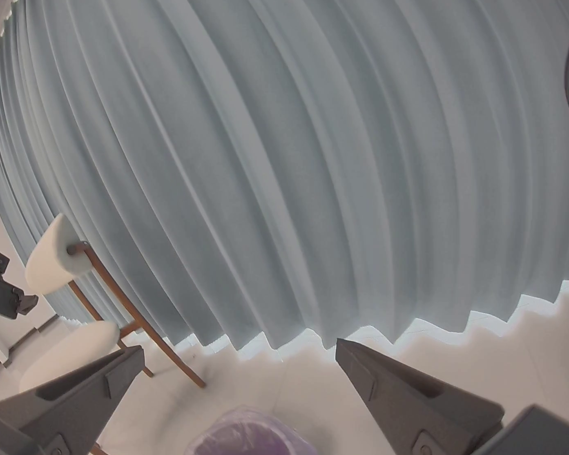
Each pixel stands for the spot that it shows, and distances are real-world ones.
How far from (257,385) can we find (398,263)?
60.9 centimetres

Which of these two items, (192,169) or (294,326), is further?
(294,326)

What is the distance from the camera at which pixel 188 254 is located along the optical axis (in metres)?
0.646

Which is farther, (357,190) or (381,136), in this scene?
(357,190)

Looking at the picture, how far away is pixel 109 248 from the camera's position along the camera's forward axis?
715 mm

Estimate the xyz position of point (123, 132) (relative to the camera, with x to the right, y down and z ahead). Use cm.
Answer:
(-47.5, -30.6, 50.4)

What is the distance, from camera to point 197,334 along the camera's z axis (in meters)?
0.825

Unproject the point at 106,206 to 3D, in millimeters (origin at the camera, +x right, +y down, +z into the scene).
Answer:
(-731, -103, 685)

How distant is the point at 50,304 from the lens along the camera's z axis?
1708mm

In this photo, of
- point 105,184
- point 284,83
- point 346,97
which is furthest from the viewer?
point 105,184

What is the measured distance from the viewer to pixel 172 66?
44.2 centimetres

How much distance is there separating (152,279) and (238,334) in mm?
464

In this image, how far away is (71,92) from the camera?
0.457m

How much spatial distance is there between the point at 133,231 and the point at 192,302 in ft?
1.240

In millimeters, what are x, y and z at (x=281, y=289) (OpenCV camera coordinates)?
(-6, 206, 689)

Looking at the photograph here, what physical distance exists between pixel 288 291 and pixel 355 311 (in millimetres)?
234

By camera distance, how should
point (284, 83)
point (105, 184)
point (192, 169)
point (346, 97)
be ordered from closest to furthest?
point (346, 97) < point (284, 83) < point (192, 169) < point (105, 184)

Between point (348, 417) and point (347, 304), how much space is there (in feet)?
1.106

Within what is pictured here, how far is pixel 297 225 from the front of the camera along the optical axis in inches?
20.45

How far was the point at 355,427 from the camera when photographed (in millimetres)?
416

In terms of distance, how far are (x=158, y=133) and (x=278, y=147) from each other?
1.290ft

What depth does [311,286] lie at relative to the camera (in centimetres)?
57.1
